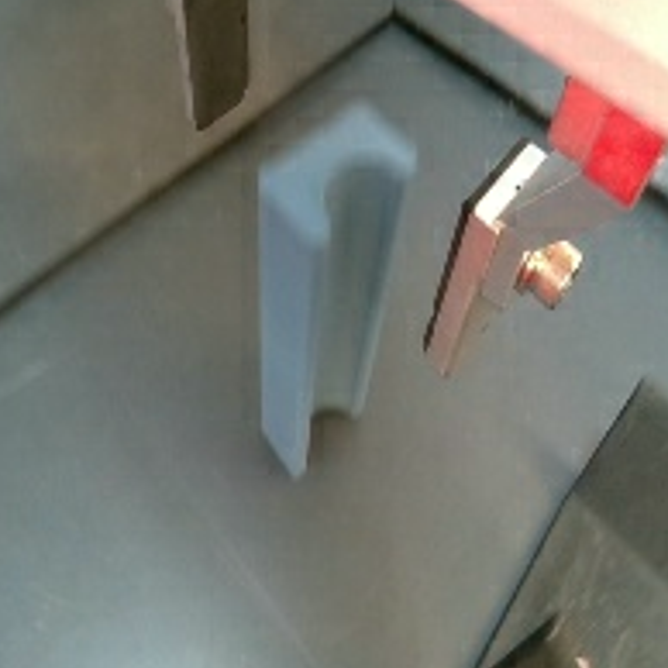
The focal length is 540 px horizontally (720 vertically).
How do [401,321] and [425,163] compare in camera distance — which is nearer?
[401,321]

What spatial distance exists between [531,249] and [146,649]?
0.15 meters

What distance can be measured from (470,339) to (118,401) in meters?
0.15

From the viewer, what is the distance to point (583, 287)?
0.27m

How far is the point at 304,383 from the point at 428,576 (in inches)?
2.93

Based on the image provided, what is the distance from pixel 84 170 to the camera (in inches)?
9.45

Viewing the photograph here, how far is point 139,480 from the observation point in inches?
7.96

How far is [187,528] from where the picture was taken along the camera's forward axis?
0.20 metres

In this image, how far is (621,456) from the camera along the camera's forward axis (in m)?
0.20

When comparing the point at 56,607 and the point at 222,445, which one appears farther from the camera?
the point at 222,445

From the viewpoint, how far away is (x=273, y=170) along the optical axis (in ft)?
0.46

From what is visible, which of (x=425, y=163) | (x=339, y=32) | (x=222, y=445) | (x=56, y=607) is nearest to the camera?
(x=56, y=607)

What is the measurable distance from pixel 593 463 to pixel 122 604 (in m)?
0.17

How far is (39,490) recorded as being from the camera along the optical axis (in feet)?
0.64

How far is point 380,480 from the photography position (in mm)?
213

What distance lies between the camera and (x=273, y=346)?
6.78 inches

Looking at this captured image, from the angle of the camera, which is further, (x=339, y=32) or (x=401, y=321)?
(x=339, y=32)

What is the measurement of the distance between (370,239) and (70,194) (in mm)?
153

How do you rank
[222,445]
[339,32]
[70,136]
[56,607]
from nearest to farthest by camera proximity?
1. [56,607]
2. [222,445]
3. [70,136]
4. [339,32]

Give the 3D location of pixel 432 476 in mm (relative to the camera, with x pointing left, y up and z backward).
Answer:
(-38, -42, -217)

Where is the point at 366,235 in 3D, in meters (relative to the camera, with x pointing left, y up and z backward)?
(-0.010, 0.022, -0.163)

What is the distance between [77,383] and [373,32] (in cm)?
24.6

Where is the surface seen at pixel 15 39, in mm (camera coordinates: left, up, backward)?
(138, 96, -218)
